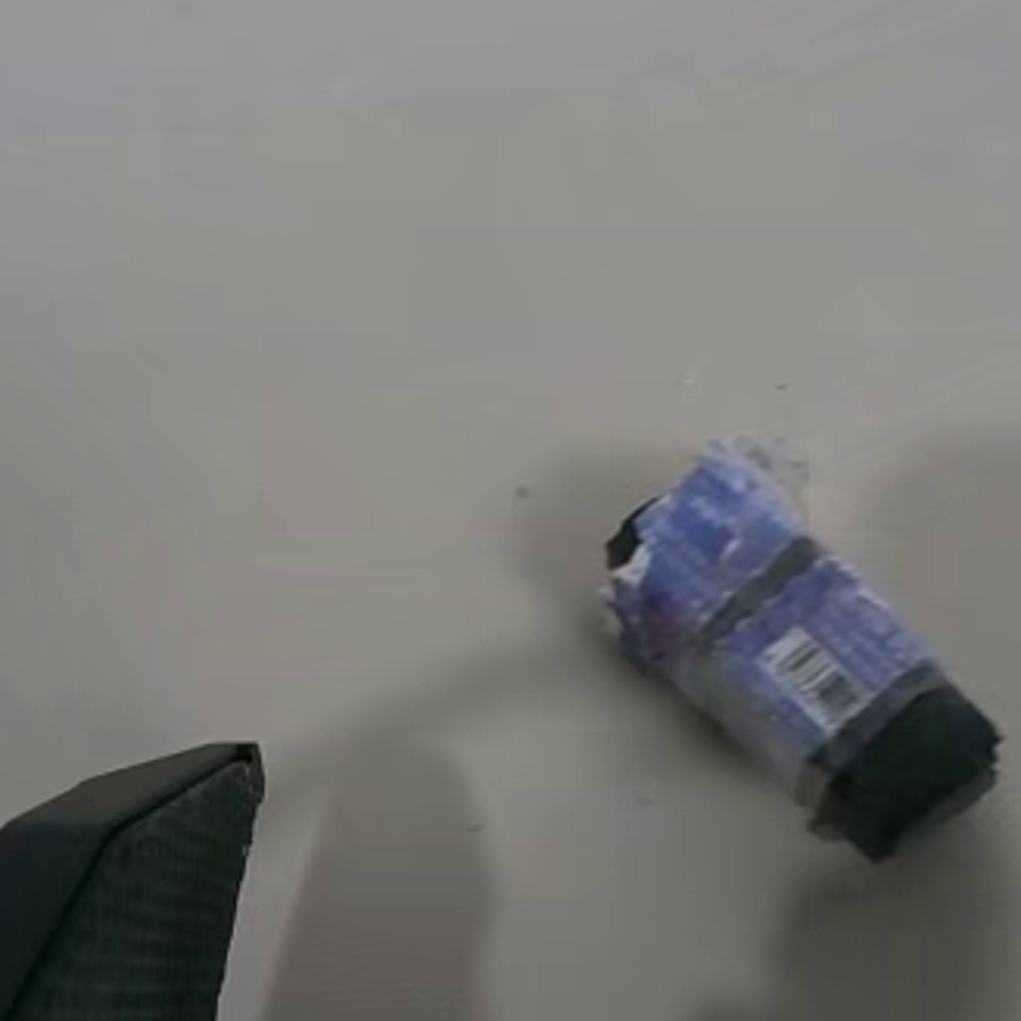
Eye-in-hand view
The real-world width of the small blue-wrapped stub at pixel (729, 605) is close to 1.7 centimeters.
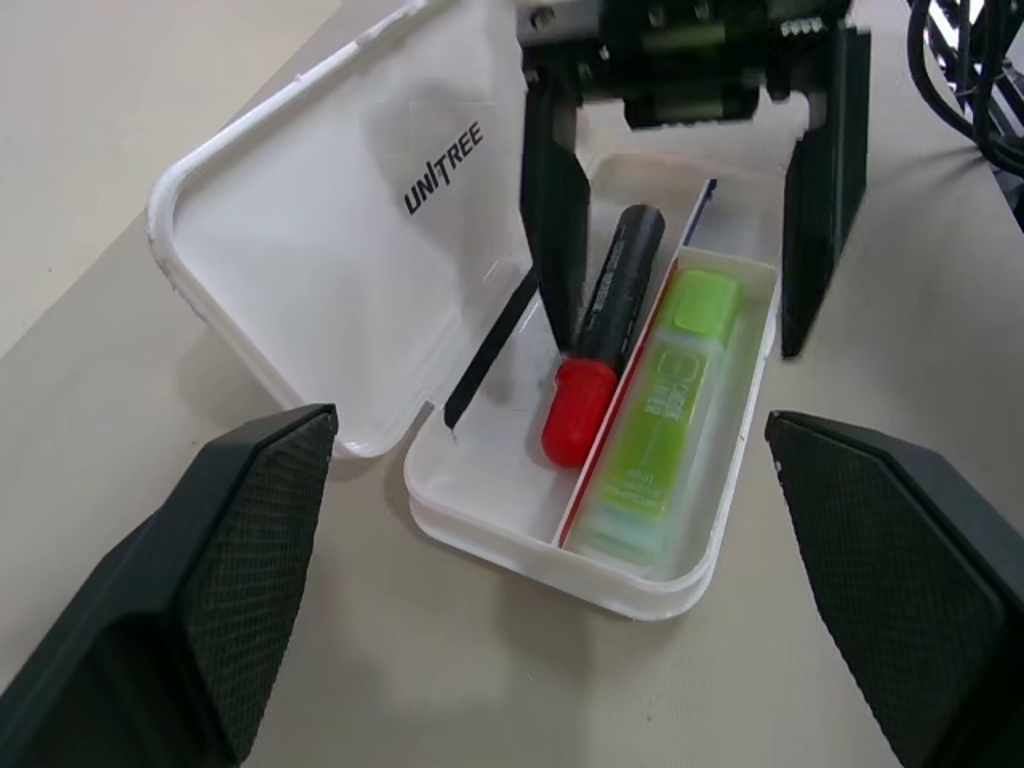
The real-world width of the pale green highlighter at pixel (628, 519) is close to 2.4 centimeters.
